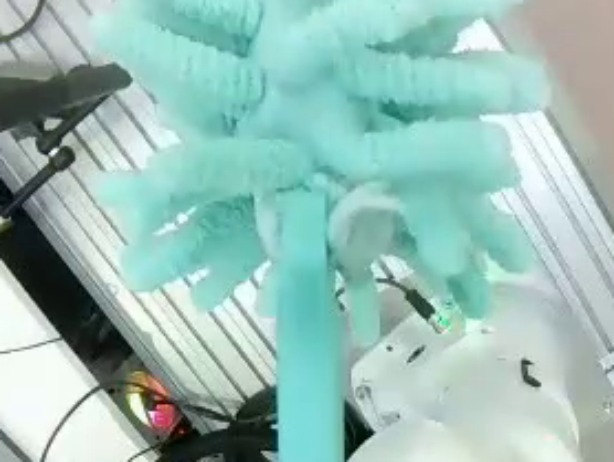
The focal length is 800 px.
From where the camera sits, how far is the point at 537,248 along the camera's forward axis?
0.74 meters

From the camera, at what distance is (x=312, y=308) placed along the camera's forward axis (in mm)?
127

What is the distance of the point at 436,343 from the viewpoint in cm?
71.5

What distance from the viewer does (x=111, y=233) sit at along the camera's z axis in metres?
0.81

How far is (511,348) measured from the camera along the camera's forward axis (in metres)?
0.67

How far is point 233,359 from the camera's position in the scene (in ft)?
2.73

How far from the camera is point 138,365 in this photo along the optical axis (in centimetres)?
84.8

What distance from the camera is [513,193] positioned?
0.73 meters

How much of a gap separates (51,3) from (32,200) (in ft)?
0.68

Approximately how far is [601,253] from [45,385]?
0.57 m

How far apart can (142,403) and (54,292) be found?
149 mm

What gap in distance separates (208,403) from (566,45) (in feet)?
1.74

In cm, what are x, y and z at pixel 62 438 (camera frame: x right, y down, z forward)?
(-25.6, 21.1, 78.4)

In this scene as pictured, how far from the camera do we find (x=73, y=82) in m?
0.71

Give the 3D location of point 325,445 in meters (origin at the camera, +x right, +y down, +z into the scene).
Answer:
(0.003, 0.033, 0.120)

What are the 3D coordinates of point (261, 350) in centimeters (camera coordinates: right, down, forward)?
(-4.7, 12.3, 81.9)

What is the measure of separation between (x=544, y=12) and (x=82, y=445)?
0.60 meters
